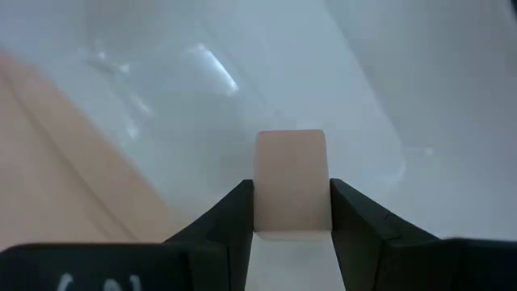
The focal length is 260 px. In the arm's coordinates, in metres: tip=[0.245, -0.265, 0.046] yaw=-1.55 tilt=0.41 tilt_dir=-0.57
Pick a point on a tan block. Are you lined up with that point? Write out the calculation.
Tan block: pixel (291, 173)
Spot straight below the gripper: (287, 192)
Gap right in the image ≈ -0.001 m
Gap up in the image ≈ 0.009 m
Image right, in the arm's axes = (cos(yaw), sin(yaw)) = (cos(-1.55), sin(-1.55)) = (0.021, -1.000)
Image up, in the arm's axes = (-sin(yaw), cos(yaw)) = (1.000, 0.021)
Move = gap right × image right + gap up × image up = -0.001 × (0.021, -1.000) + 0.009 × (1.000, 0.021) = (0.009, 0.001) m
New position = tip + move = (0.245, -0.265) + (0.009, 0.001) = (0.254, -0.264) m
Distance to move = √(0.009² + 0.001²) = 0.009 m
Lined up (within 0.02 m)? 0.009 < 0.02, so yes
